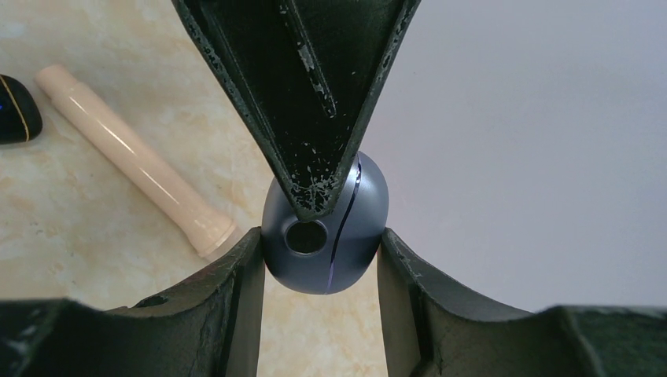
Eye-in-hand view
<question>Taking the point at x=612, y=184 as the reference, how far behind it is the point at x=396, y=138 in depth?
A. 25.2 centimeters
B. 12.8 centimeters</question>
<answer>B</answer>
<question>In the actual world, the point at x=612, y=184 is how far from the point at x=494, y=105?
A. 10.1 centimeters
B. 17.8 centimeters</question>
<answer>B</answer>
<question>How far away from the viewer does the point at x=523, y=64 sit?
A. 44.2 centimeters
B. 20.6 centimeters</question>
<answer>A</answer>
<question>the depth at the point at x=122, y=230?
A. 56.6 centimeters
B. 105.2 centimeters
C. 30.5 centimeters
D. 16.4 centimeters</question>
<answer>C</answer>
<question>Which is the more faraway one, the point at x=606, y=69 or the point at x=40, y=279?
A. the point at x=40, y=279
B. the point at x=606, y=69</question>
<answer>B</answer>
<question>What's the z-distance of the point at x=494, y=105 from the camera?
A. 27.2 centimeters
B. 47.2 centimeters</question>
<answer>B</answer>
